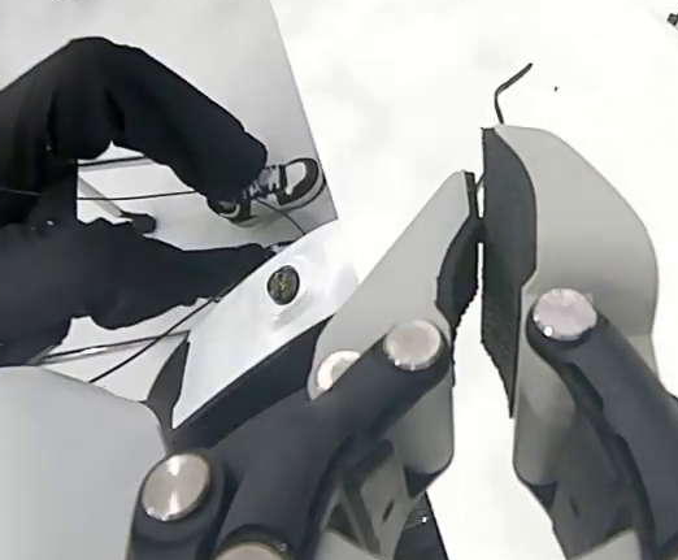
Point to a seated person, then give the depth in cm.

(75, 231), 92.2 cm

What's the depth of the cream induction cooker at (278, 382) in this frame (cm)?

I don't see a cream induction cooker.

